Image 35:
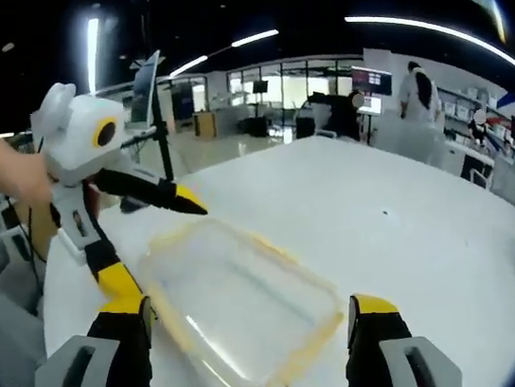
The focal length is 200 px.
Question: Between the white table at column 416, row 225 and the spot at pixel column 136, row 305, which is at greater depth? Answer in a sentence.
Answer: Comparing how far the white table at column 416, row 225 and the spot at pixel column 136, row 305 are from the camera, the farther is the white table at column 416, row 225.

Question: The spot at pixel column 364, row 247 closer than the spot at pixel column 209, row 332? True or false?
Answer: false

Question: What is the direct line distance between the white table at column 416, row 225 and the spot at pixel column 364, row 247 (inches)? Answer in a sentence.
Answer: The distance separating the white table at column 416, row 225 and the spot at pixel column 364, row 247 is roughly 6 inches.

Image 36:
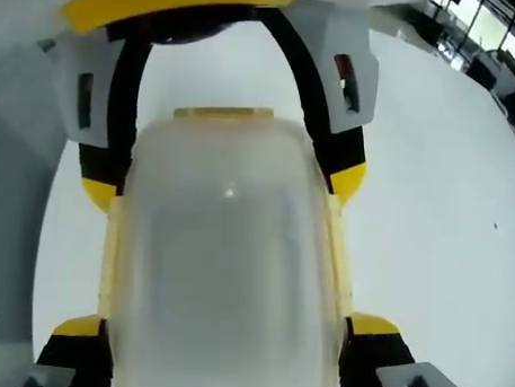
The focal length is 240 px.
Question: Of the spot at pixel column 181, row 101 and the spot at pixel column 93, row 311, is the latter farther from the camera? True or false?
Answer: false

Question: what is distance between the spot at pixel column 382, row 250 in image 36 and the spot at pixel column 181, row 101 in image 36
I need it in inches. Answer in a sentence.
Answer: Going straight from the spot at pixel column 382, row 250 in image 36 to the spot at pixel column 181, row 101 in image 36 covers 10 inches.

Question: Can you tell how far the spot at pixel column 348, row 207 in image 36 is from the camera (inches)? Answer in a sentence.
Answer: The spot at pixel column 348, row 207 in image 36 lies at roughly 8 inches from the camera.

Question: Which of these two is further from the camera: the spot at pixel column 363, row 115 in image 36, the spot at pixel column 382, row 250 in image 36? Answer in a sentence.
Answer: Between the spot at pixel column 363, row 115 in image 36 and the spot at pixel column 382, row 250 in image 36, the more distant from the lens is the spot at pixel column 382, row 250 in image 36.

